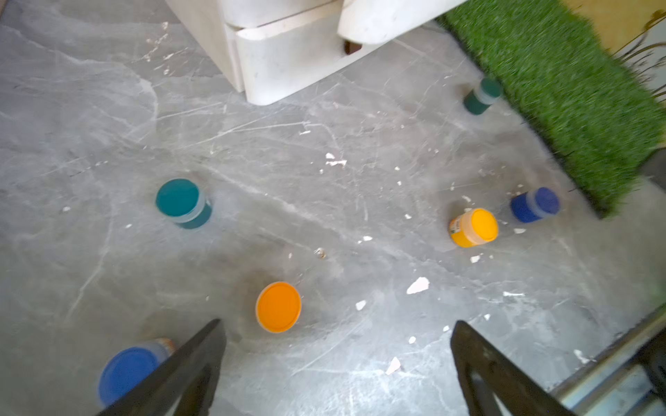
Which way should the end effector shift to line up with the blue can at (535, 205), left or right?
Right
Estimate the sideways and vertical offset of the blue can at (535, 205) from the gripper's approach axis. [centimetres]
22.9 centimetres to the right / 3.5 centimetres down
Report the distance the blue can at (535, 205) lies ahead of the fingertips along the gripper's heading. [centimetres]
Approximately 17.2 centimetres
